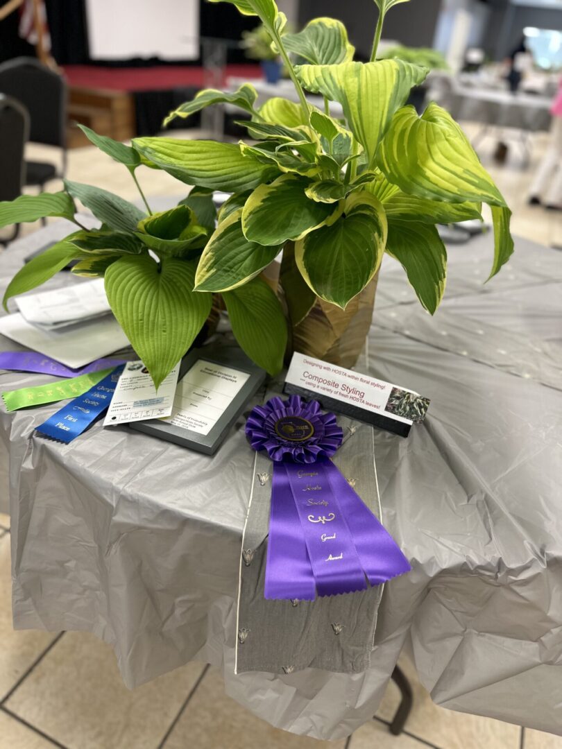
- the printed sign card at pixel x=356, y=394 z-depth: 84.8 centimetres.
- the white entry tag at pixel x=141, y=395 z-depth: 83.3 centimetres.
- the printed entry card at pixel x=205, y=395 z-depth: 84.8 centimetres.
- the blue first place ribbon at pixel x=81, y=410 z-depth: 82.5 centimetres.
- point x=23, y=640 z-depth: 115.0 centimetres.
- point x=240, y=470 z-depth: 78.2 centimetres.
